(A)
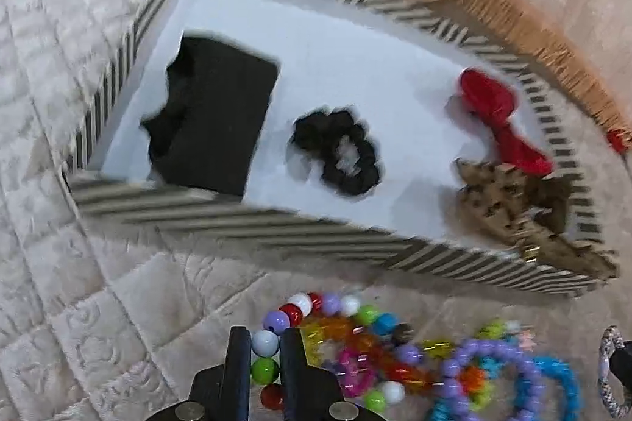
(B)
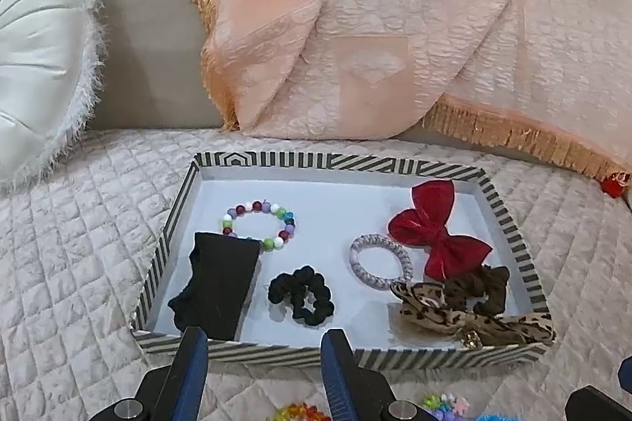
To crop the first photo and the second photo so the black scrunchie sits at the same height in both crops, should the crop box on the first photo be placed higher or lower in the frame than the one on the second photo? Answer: higher
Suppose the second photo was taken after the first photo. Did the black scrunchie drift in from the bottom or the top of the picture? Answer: the top
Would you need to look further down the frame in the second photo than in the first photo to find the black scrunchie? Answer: yes
